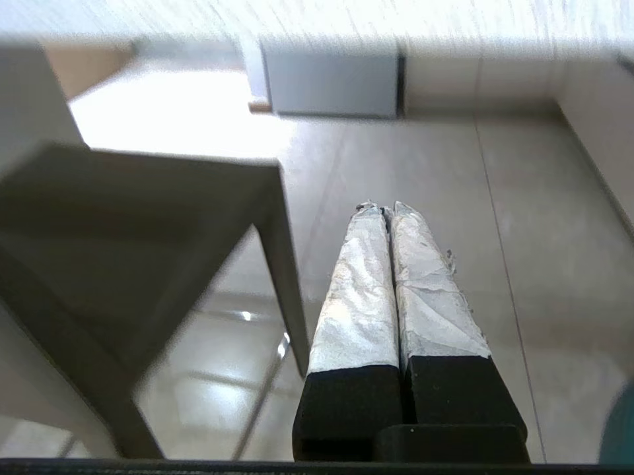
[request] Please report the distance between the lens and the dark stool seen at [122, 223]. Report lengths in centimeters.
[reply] Roughly 53.8 centimeters.
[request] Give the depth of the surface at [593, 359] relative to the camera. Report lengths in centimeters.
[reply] Roughly 100.3 centimeters.
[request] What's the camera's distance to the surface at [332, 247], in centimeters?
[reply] Roughly 138.2 centimeters.
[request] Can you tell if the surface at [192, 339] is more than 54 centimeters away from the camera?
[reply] Yes.
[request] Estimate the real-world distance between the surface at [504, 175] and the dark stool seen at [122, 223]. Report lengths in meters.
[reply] Roughly 1.508 meters.
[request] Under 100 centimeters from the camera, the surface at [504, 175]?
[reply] No.
